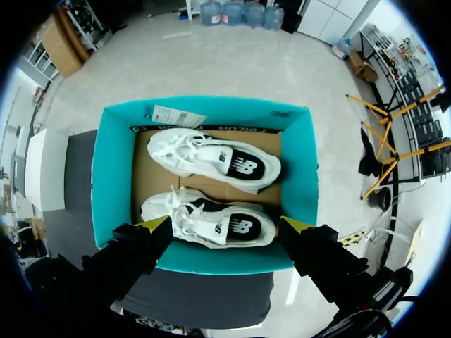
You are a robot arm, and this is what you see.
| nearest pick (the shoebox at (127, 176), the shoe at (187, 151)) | the shoe |
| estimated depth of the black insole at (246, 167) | 29 centimeters |
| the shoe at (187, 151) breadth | 7 centimeters |
